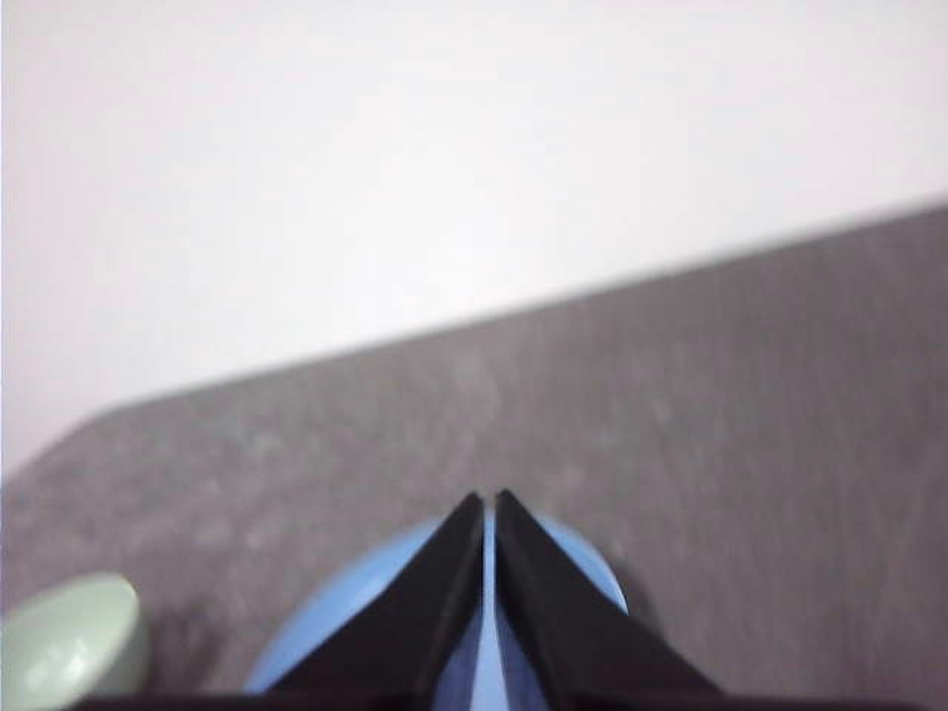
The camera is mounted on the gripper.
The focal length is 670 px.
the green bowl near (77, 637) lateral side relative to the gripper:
left
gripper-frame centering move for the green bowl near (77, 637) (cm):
26.7 to the left, then 25.9 down
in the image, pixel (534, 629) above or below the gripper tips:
below
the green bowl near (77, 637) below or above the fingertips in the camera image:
below
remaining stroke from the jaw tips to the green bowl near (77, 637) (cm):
23.7
